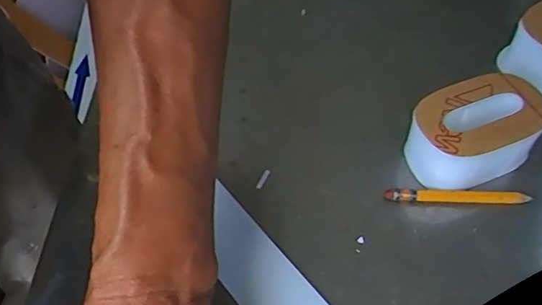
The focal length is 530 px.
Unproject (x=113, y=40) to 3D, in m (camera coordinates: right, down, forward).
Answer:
(-0.068, -0.048, 0.227)

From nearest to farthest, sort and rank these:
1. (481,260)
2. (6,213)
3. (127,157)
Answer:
(127,157) < (481,260) < (6,213)

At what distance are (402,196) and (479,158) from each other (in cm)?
5.2

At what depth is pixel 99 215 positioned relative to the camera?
0.23 m

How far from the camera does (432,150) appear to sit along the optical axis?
31.8cm

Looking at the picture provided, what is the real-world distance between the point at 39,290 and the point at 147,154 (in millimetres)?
143

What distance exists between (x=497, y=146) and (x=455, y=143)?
2.5 centimetres

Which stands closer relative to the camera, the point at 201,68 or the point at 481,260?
the point at 201,68

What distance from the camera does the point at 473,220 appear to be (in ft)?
1.09

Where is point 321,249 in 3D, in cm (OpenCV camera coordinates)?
(3.0, 5.8, 31.7)

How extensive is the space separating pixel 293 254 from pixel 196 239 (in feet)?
0.29

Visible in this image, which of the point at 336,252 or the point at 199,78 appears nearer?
the point at 199,78

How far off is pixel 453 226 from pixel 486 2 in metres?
0.31

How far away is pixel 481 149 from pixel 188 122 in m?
0.18

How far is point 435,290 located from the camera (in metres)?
0.30

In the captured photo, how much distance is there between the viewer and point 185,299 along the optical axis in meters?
0.23

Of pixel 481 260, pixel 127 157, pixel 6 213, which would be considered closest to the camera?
pixel 127 157

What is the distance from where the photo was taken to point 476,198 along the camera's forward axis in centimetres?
33.5

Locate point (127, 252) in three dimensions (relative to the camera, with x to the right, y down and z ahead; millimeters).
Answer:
(-61, 42, 224)

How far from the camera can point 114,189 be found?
0.23 meters

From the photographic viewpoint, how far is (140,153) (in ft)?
0.74

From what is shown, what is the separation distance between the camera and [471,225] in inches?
12.97
